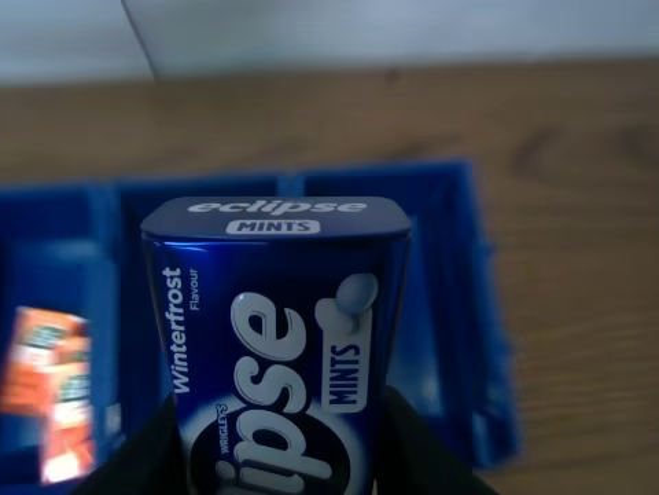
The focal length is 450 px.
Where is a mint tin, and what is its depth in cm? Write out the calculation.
Pixel: (275, 316)
Edges: (165, 345), (390, 345)
Span in pixels = 390 − 165 = 225 px
Physical span ≈ 3.3 cm
Depth = focal length × physical span / span in pixels = 450 × 3.3 / 225 = 6.6 cm
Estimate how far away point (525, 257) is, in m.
0.32
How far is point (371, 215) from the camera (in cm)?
7.0
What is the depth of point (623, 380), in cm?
30.0
